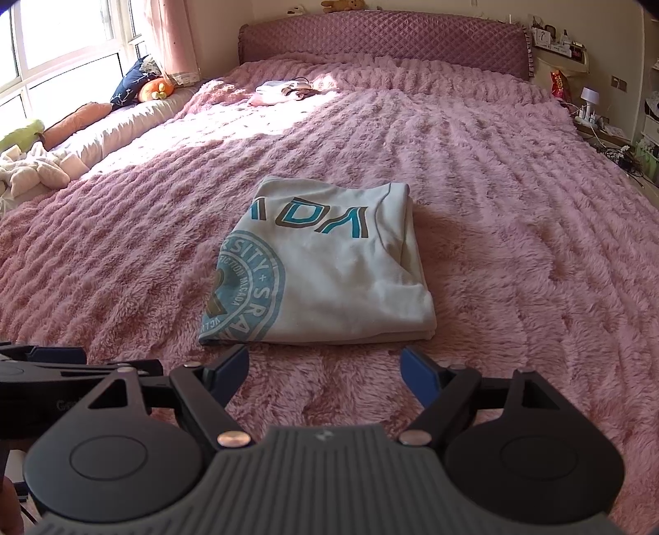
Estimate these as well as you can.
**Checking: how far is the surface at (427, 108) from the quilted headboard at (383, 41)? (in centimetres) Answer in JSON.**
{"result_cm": 98.2}

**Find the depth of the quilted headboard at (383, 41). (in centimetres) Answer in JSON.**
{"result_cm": 153.6}

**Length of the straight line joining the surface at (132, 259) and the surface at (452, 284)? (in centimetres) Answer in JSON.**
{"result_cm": 47.3}

